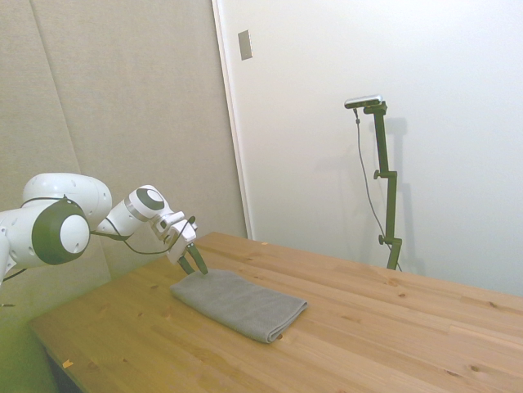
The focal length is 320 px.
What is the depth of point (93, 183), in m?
0.719
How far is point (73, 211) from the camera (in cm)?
58.2
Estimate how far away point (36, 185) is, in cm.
61.8
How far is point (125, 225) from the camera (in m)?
0.939
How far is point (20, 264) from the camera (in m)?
0.558
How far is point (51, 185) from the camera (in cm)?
62.3
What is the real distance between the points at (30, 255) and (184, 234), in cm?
43.2
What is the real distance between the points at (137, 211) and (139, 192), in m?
0.055
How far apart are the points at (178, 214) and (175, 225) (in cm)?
4.3
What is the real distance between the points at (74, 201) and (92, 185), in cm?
6.7
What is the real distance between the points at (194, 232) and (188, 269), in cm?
15.3
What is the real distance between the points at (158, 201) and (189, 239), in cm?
14.7
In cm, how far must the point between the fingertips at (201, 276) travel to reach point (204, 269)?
4.8
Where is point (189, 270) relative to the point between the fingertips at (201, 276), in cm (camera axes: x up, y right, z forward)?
0.9, -4.4, 3.7
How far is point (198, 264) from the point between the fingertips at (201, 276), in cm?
5.9
